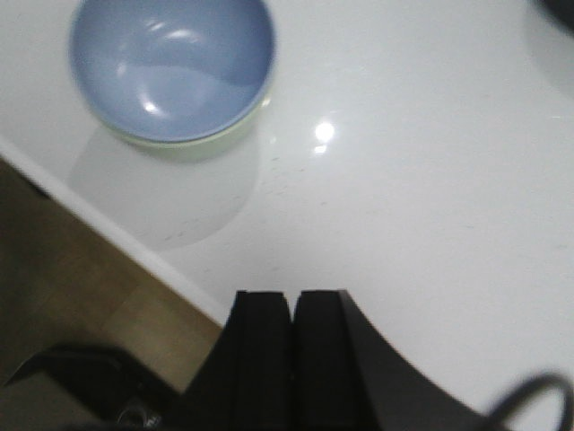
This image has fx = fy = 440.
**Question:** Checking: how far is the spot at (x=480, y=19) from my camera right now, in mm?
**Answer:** 415

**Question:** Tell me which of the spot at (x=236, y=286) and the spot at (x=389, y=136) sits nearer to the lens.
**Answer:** spot at (x=236, y=286)

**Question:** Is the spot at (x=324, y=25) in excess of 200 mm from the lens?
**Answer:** Yep

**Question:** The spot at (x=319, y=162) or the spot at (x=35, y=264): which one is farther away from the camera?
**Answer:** spot at (x=35, y=264)

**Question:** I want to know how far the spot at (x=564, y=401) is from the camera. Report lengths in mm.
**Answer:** 287

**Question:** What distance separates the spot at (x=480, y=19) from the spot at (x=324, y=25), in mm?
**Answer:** 147

